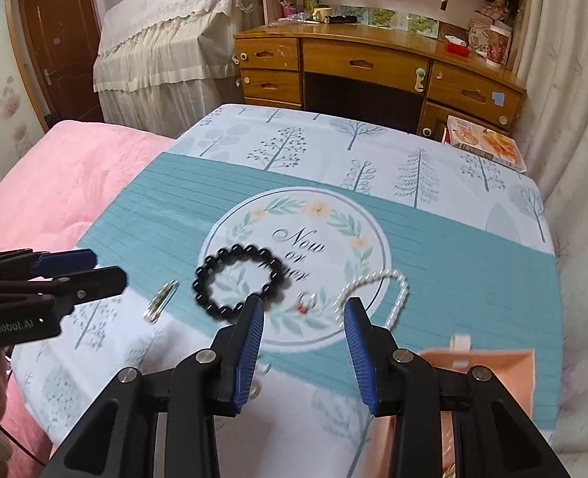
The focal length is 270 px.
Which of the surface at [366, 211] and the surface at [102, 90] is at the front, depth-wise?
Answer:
surface at [366, 211]
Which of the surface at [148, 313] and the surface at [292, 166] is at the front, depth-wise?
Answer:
surface at [148, 313]
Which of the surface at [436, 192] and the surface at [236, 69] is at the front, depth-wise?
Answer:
surface at [436, 192]
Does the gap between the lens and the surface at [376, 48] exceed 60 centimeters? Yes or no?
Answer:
yes
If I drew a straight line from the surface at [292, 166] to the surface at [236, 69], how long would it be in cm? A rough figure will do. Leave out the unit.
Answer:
110
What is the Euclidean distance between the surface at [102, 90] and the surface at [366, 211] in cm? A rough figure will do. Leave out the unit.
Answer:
238
